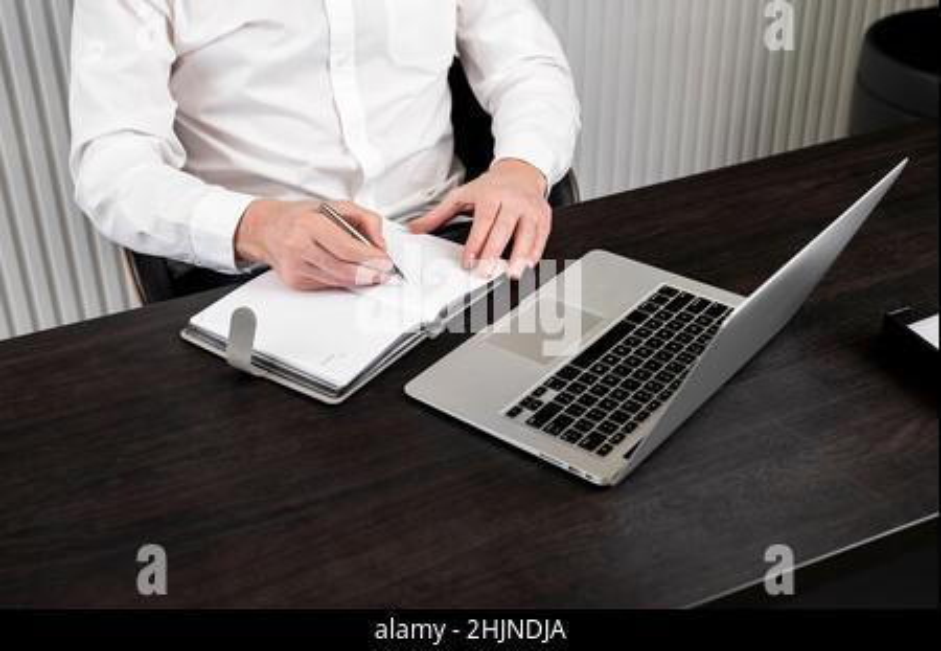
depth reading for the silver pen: 1.5 m.
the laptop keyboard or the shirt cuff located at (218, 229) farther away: The shirt cuff.
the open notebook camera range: 1.5 m.
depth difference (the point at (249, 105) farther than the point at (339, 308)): 0.3 m.
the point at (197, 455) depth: 1.4 m.
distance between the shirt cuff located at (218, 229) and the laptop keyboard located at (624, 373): 0.4 m.
